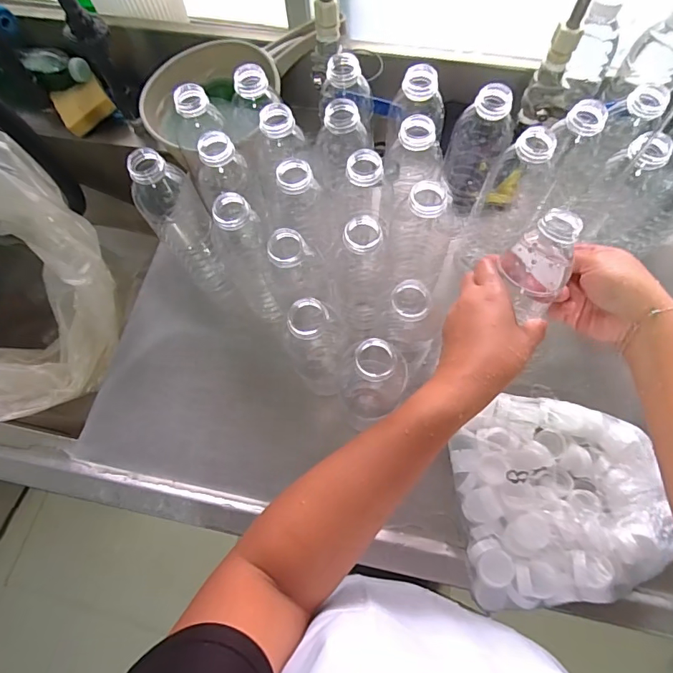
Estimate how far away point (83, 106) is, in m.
0.672
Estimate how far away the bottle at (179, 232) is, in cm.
50.9
